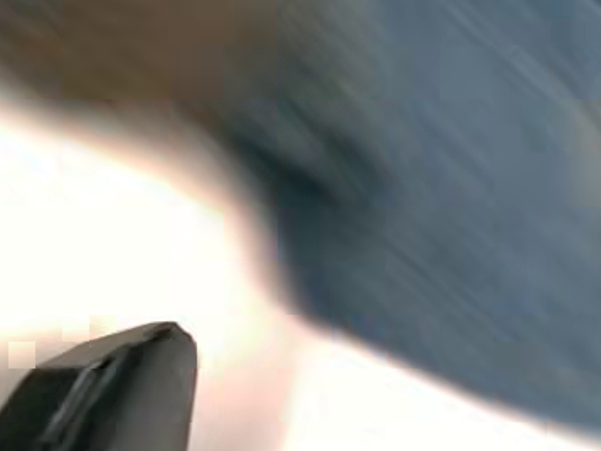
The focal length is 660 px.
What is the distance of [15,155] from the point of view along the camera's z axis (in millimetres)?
118

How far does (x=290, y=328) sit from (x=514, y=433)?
0.07m

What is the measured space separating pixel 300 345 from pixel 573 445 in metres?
0.09

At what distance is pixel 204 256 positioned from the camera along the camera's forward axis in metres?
0.13

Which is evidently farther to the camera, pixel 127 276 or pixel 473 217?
pixel 473 217

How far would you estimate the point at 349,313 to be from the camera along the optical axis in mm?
141

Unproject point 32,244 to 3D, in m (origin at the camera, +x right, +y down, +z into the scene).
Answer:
(-0.043, 0.003, 0.112)

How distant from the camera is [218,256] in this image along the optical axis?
132mm

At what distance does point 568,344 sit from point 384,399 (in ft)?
0.26

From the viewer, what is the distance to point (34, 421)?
0.07m

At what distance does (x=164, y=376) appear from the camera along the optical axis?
8.5 centimetres

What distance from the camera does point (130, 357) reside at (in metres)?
0.08

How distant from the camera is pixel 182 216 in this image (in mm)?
130

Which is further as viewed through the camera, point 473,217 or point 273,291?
point 473,217

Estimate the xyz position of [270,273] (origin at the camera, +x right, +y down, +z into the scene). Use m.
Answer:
(-0.006, 0.010, 0.133)

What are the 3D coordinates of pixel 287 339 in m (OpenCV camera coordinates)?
(-0.003, 0.023, 0.133)

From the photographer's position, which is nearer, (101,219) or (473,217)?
(101,219)

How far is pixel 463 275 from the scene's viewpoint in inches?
6.55

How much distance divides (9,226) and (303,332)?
0.06m

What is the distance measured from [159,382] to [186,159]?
5.8 cm

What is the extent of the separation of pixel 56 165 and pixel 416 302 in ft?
0.27
